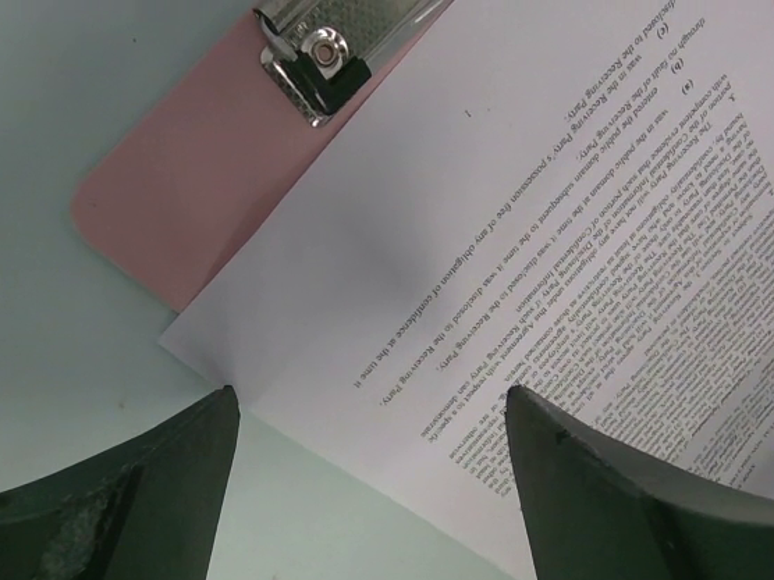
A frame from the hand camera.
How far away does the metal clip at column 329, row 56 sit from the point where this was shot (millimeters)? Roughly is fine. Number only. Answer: 131
